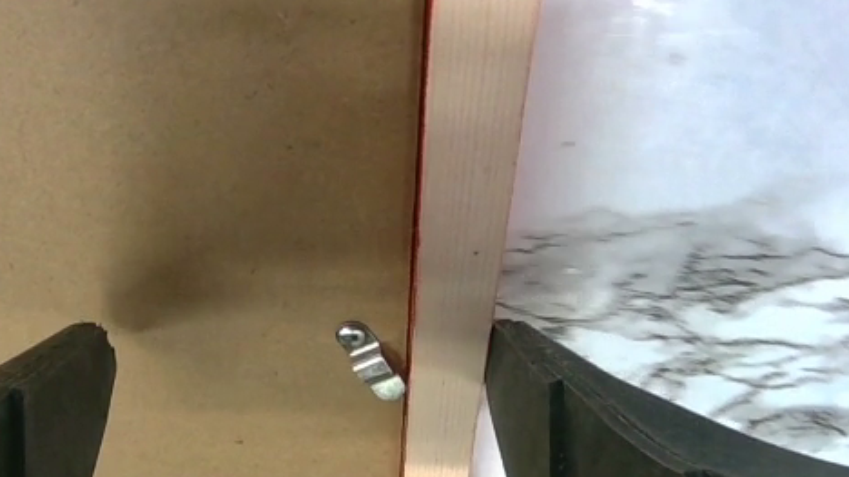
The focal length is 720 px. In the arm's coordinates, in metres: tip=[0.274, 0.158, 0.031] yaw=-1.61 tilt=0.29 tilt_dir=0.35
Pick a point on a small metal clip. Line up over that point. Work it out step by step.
Small metal clip: at (354, 336)
Spot straight below the gripper: (303, 307)
Error right in the image ≈ 0.012 m
Error up in the image ≈ -0.008 m
Image right, in the arm's axes = (cos(yaw), sin(yaw)) = (cos(-1.61), sin(-1.61)) = (-0.039, -0.999)
Image up, in the arm's axes = (-sin(yaw), cos(yaw)) = (0.999, -0.039)
Move = error right × image right + error up × image up = 0.012 × (-0.039, -0.999) + (-0.008) × (0.999, -0.039) = (-0.008, -0.012) m
New position = tip + move = (0.274, 0.158) + (-0.008, -0.012) = (0.266, 0.146) m
Distance to move = √((-0.008)² + (-0.012)²) = 0.014 m
Already lined up (within 0.02 m)? 0.014 < 0.02, so yes
